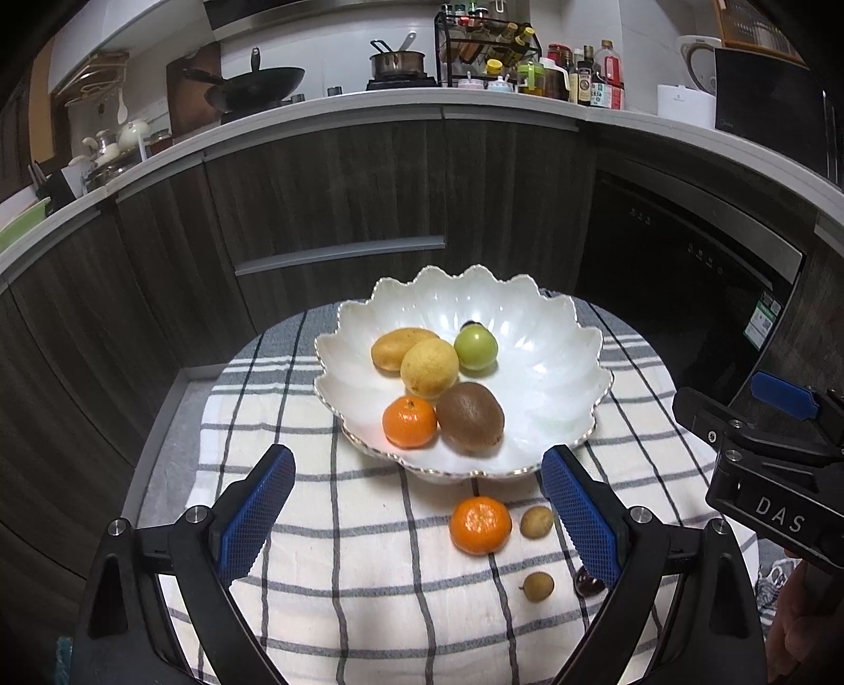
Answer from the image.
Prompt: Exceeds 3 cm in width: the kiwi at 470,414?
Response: yes

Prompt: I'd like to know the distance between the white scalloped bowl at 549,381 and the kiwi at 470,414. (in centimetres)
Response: 12.4 cm

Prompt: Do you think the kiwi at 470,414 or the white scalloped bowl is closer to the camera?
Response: the kiwi

